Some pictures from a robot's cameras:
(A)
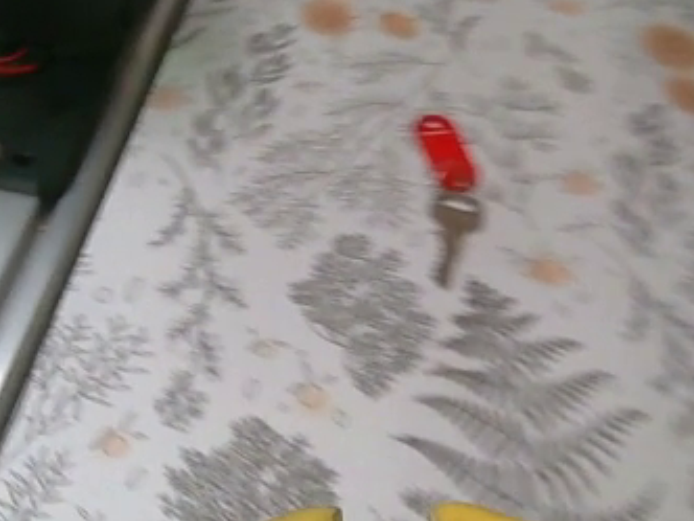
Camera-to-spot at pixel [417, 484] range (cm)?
About 29.5 cm.
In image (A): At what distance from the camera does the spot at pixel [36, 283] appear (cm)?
About 32.3 cm.
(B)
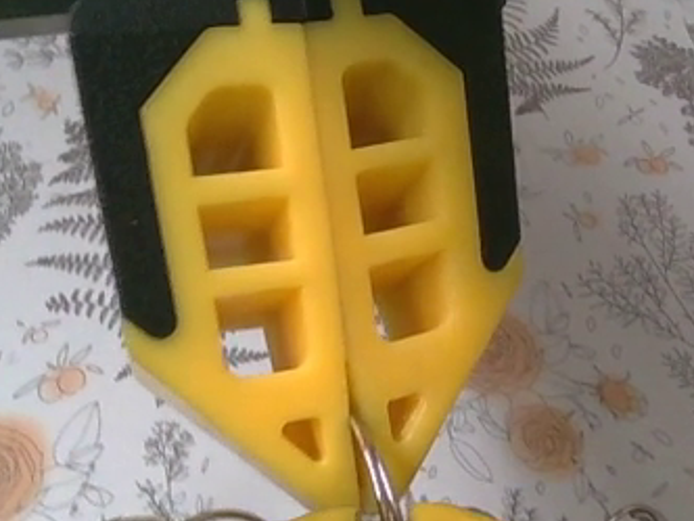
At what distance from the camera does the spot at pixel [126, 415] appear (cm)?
About 30.8 cm.
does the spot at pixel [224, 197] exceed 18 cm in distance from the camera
No.
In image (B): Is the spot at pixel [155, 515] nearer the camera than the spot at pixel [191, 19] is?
No.
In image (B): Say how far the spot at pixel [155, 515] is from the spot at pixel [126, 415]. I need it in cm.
About 4.0 cm.
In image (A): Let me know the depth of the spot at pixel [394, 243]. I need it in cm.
About 35.6 cm.
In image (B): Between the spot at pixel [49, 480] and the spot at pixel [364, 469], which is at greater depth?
The spot at pixel [49, 480].
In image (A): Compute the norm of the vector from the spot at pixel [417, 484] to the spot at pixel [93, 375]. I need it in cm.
About 12.4 cm.
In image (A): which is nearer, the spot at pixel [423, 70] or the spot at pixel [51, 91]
The spot at pixel [51, 91].
